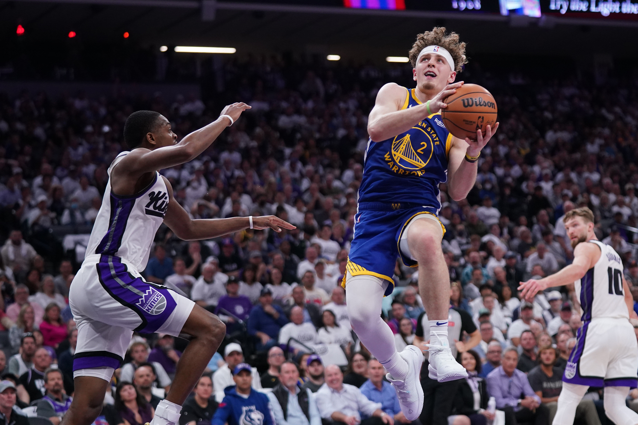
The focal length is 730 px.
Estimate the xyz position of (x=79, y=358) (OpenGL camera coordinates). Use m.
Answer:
(-1.55, -0.95, -4.70)

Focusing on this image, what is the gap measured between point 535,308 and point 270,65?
1286 cm

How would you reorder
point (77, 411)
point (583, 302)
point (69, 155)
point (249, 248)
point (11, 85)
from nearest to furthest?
1. point (77, 411)
2. point (583, 302)
3. point (249, 248)
4. point (69, 155)
5. point (11, 85)

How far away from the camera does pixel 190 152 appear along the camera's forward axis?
4.38m

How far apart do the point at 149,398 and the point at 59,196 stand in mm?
6036

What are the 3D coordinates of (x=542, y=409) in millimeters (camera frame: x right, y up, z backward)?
(3093, -2728, -10039)

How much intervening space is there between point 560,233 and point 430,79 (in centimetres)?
1198

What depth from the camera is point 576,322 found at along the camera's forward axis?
11.8m

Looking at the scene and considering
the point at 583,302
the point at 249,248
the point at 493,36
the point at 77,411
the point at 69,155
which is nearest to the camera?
the point at 77,411

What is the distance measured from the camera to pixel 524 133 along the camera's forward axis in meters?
21.7

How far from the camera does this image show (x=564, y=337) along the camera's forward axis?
10852 millimetres

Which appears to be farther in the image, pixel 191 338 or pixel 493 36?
pixel 493 36

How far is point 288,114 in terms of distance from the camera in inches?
789

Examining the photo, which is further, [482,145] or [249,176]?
[249,176]

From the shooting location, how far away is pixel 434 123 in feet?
17.4

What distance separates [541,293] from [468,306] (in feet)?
6.30

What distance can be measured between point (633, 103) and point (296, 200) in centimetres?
1525

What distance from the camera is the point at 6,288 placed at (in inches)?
445

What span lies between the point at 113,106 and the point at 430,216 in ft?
48.7

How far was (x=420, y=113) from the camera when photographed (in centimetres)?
457

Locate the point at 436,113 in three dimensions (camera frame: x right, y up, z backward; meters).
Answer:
(0.75, 0.63, -4.61)

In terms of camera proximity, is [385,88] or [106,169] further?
[106,169]

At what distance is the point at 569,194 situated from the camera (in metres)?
17.4
